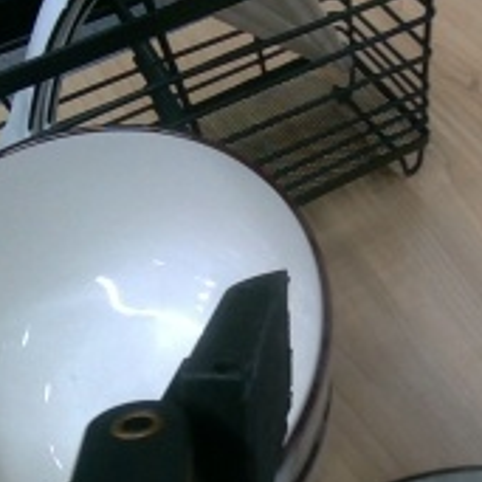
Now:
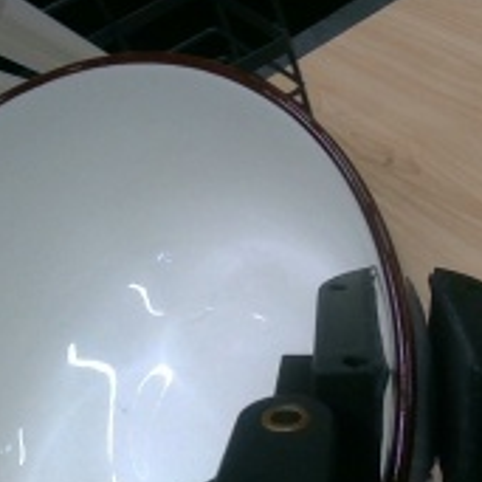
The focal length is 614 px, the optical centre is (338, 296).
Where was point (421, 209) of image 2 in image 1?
out of view
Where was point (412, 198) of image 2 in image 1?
out of view
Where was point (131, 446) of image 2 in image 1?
hidden
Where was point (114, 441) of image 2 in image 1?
hidden
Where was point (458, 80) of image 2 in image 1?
out of view
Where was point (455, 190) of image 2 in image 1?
out of view
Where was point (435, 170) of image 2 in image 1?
out of view
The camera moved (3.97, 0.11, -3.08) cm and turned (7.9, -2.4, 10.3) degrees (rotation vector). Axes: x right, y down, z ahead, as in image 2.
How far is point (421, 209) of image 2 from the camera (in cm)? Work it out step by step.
In image 1: out of view, so can't triangulate
Depth by eye ≈ 34.4 cm
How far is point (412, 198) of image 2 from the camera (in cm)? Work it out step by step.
In image 1: out of view, so can't triangulate
Depth by eye ≈ 35.0 cm
